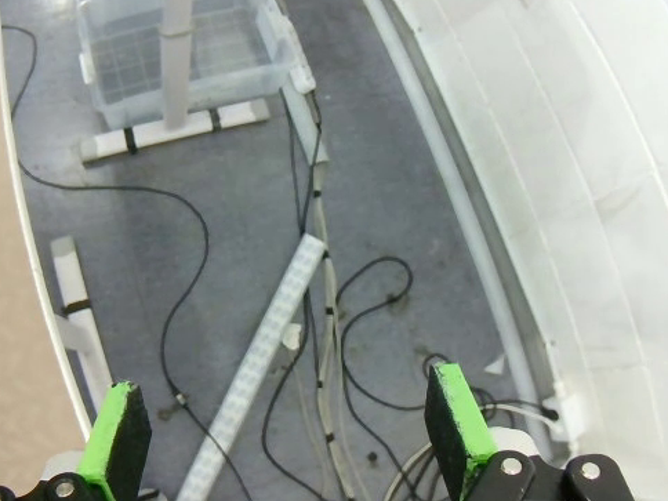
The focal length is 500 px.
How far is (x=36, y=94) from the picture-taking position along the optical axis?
1139 mm

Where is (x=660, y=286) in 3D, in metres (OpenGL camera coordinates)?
(0.702, -0.074, -0.914)

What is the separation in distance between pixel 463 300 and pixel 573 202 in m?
0.418

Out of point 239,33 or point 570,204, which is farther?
point 239,33

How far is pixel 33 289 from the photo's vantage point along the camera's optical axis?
28.0 cm

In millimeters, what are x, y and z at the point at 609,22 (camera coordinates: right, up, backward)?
(563, 462, -836)

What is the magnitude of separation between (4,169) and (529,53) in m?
1.119

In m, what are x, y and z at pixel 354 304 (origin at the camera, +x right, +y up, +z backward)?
(0.051, -0.136, -1.258)

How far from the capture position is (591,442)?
3.912 ft

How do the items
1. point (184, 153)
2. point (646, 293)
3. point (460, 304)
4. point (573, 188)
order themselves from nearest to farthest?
point (646, 293) < point (573, 188) < point (184, 153) < point (460, 304)

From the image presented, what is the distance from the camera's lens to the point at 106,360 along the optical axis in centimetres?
105.3

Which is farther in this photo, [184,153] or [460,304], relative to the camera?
[460,304]

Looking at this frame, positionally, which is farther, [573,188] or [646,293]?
[573,188]

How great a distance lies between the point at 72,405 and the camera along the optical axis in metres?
0.272

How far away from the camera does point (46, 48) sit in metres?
1.172

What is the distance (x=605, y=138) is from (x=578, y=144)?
7.8 cm

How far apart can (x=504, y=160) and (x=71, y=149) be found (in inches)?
44.53

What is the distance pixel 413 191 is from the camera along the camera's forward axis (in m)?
1.381

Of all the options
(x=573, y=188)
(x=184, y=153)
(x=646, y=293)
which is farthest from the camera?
(x=184, y=153)

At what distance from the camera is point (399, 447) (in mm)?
1209

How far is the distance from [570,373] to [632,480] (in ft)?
1.174

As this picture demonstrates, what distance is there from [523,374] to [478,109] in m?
0.753

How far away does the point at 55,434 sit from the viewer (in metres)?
0.264
